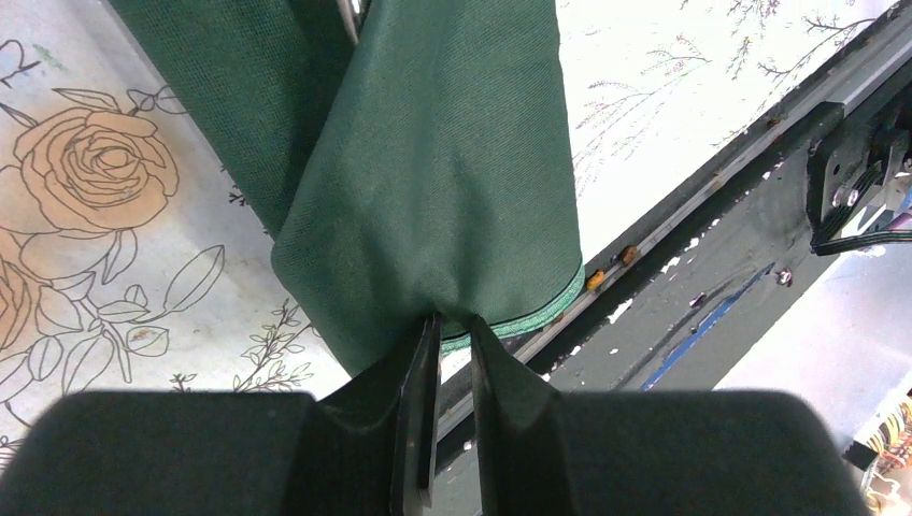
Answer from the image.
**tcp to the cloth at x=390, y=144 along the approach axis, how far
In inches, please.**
0.4 inches

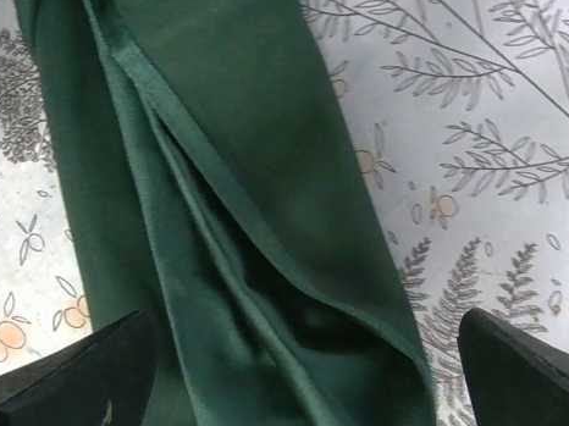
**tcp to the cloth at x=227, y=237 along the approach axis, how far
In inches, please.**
1.3 inches

